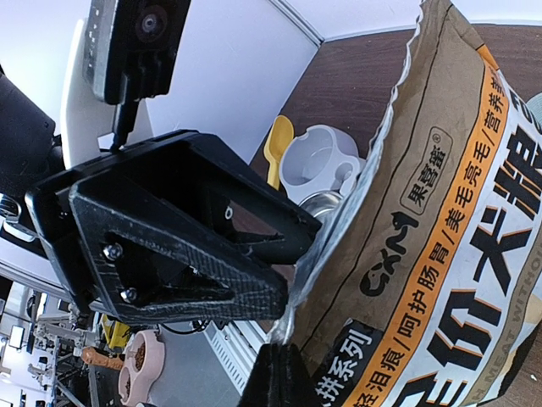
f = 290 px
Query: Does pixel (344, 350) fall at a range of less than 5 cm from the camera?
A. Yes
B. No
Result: B
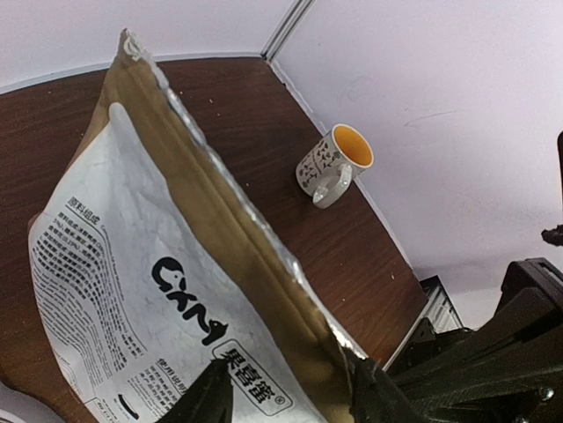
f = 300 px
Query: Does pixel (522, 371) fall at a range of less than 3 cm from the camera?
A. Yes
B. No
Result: B
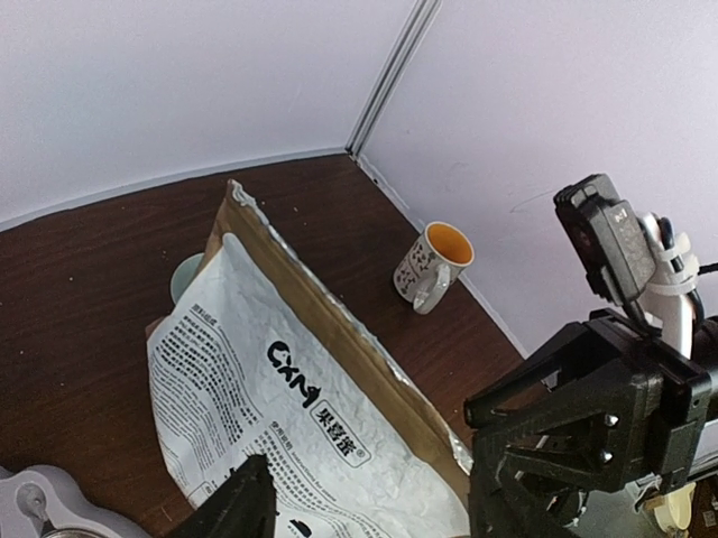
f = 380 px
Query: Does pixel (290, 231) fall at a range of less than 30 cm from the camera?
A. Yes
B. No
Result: B
